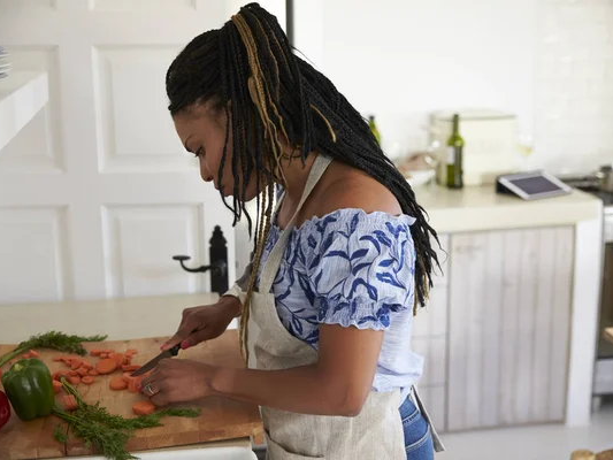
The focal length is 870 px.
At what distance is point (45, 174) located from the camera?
2.79 m

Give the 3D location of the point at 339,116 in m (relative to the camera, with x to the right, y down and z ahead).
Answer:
(0.06, -0.21, 1.62)

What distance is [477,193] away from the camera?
152 inches

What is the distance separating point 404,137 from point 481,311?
96 centimetres

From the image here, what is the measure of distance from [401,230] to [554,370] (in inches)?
103

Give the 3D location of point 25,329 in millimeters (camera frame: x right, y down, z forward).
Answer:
(-805, 285, 2521)

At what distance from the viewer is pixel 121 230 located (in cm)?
286

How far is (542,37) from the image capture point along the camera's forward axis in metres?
4.15

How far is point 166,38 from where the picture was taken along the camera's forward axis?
2.74 meters

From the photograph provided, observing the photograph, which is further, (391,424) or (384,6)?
(384,6)

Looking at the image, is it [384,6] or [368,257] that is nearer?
[368,257]

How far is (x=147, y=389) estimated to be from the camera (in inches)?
65.3

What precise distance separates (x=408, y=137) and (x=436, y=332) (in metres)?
1.00

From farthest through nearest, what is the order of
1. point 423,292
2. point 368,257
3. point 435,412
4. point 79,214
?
point 435,412 → point 79,214 → point 423,292 → point 368,257

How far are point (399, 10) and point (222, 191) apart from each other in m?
2.65

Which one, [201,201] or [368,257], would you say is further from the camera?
[201,201]

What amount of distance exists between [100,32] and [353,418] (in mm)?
1629

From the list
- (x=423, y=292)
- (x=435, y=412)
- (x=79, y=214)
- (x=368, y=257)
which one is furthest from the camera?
(x=435, y=412)

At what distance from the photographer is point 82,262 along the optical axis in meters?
2.87

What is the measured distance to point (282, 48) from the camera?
5.00 feet

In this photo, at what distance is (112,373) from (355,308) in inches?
26.3

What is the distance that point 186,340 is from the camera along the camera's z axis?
1897 mm

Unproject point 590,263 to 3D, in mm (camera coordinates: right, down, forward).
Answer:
(1216, 145, 3723)
